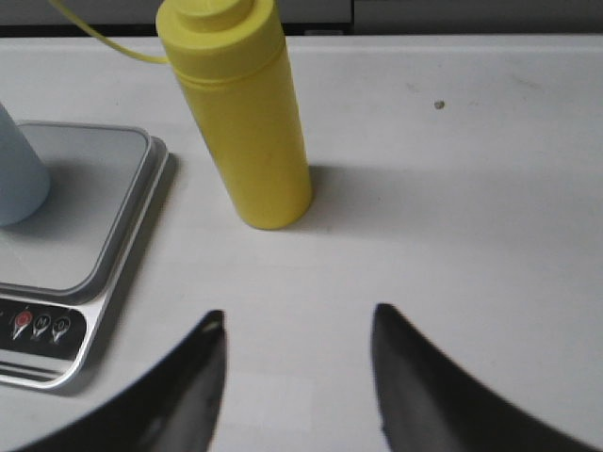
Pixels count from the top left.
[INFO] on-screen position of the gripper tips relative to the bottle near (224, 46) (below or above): below
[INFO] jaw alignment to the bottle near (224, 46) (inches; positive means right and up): [-1.5, 2.7]
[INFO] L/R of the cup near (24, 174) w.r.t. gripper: left
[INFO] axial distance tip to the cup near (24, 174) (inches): 8.2
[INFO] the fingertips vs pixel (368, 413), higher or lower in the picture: higher
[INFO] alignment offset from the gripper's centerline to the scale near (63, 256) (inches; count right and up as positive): [-6.6, -2.7]
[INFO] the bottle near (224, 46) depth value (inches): 8.5
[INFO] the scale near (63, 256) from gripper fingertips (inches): 10.4
